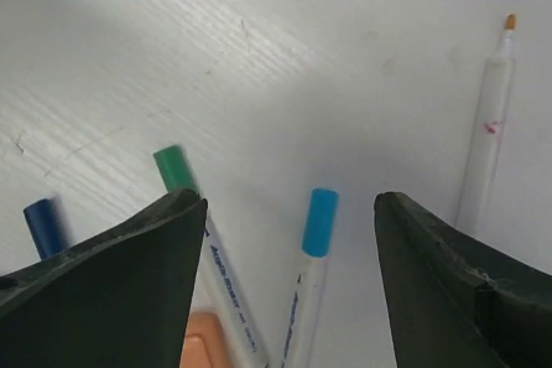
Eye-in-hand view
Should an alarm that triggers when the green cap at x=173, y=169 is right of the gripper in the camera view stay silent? yes
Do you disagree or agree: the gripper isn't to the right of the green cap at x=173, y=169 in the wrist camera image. disagree
